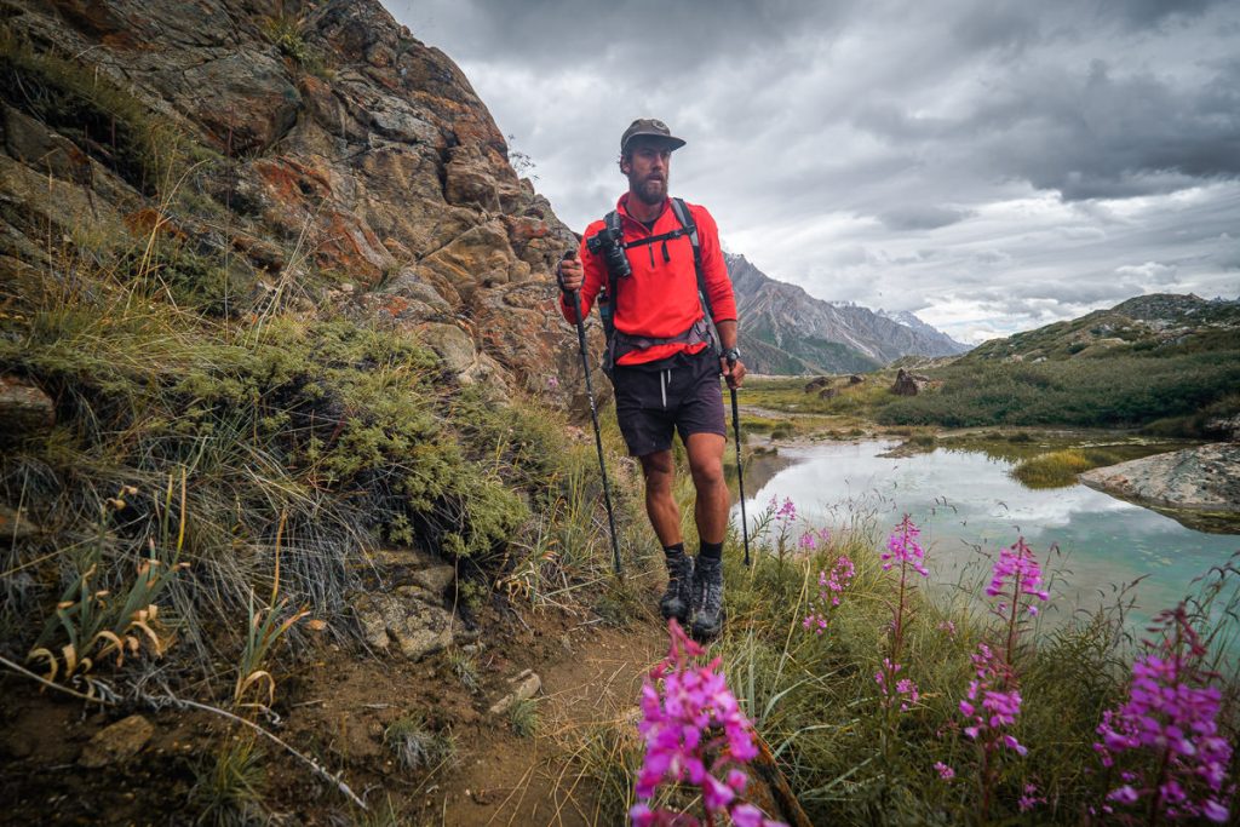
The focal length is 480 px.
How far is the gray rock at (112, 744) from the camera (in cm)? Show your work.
Endpoints: (80, 765), (152, 723)
Real size ≈ 27.7 cm
Size in pixels = √((152 - 80)² + (765 - 723)²) = 83 px
Depth = focal length · real size / size in pixels = 480 · 27.7 / 83 = 160.2 cm
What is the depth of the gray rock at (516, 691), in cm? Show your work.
Endpoints: (488, 712), (540, 677)
Real size ≈ 36.1 cm
Size in pixels = √((540 - 488)² + (712 - 677)²) = 63 px
Depth = focal length · real size / size in pixels = 480 · 36.1 / 63 = 275.0 cm
